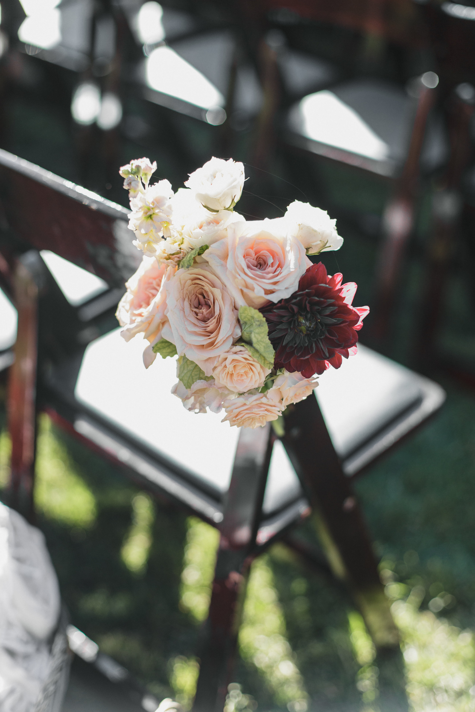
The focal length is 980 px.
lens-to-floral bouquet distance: 901 mm
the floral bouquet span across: 272 mm
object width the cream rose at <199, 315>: 69 mm
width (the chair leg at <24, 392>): 36 mm
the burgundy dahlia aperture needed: 102 mm
